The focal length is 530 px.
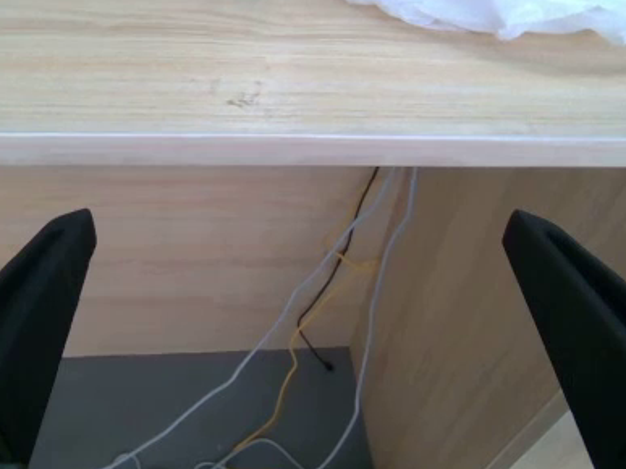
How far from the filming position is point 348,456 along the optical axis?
1103mm

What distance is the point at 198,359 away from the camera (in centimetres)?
118.1

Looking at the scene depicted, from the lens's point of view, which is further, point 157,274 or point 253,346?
point 253,346

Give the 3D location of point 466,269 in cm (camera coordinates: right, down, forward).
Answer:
(19.9, 4.7, 72.1)

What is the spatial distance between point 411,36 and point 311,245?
0.663m

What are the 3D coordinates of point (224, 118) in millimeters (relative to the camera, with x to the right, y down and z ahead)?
(-47, -59, 270)

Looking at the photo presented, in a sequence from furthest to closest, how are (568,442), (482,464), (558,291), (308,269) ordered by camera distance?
1. (308,269)
2. (482,464)
3. (568,442)
4. (558,291)

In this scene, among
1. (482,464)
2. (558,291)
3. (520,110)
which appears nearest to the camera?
(558,291)

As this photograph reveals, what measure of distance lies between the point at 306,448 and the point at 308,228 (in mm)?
475

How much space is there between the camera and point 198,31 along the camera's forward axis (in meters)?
0.335

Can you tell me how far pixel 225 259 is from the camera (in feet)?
3.276

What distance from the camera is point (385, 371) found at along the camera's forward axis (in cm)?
101.4

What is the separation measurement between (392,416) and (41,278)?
0.976 m

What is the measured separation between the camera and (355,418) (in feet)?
3.779

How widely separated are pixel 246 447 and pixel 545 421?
68.2 centimetres

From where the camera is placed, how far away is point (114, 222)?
89.4cm

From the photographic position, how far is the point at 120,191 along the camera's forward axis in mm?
851

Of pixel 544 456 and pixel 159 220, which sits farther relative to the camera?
pixel 159 220

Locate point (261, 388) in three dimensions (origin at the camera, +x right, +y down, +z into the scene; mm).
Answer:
(-120, 345, 1161)

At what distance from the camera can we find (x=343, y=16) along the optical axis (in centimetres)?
37.3

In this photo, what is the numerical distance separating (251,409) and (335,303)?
29.4cm

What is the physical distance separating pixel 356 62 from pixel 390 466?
0.881 metres

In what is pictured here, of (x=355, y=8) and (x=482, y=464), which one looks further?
(x=482, y=464)
